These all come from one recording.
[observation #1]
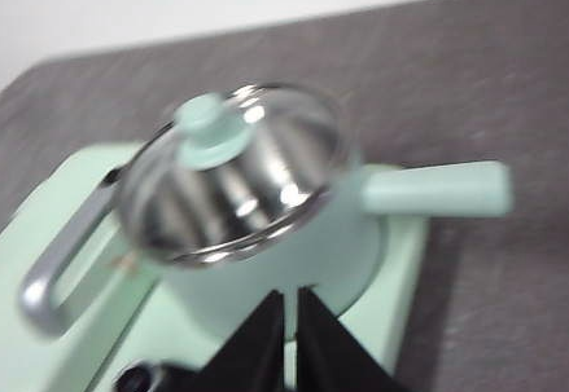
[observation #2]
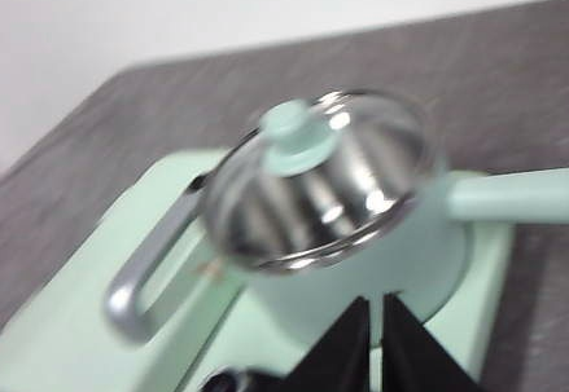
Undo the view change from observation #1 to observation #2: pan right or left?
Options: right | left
right
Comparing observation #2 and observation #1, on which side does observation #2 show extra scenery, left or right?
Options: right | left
left
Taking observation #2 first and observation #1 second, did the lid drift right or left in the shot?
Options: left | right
left
